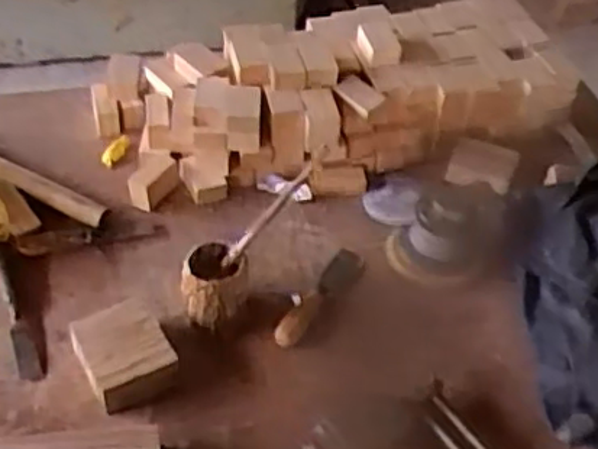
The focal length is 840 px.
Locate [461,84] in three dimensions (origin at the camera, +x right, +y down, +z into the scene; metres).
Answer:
(0.216, -0.186, 1.122)

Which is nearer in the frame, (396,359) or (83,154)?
(396,359)

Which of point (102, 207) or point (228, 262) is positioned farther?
point (102, 207)

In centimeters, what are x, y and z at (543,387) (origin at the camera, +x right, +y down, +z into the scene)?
(25.9, 17.2, 89.1)

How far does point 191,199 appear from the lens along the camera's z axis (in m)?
1.07

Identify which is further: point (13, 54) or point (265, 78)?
point (13, 54)

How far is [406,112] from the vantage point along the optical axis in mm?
1106

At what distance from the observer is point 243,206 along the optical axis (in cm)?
108.3

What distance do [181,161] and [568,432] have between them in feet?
1.81

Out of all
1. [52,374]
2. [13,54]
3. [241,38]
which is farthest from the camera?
[13,54]

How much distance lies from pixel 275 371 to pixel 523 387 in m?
0.27

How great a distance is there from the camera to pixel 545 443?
88.6 cm

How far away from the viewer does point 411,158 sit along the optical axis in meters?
1.14

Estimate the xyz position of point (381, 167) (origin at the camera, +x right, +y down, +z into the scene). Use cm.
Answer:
(11.2, -7.7, 114.0)

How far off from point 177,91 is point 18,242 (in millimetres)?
280

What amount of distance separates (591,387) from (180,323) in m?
0.44

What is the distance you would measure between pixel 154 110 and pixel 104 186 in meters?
0.12

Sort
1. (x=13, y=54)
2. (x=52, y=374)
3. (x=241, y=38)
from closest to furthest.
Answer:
(x=52, y=374), (x=241, y=38), (x=13, y=54)

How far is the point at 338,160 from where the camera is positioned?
42.85 inches

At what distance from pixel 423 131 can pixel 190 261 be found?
398 mm

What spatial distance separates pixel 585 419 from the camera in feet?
2.86

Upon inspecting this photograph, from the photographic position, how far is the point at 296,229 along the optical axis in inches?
40.28

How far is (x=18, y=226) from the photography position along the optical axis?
3.174ft
